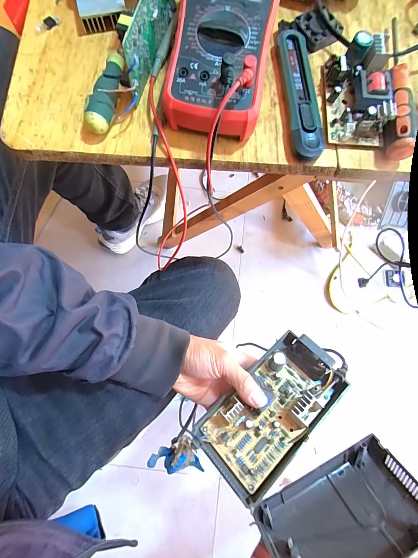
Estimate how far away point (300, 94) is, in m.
0.26
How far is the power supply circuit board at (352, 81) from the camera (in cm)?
26.2
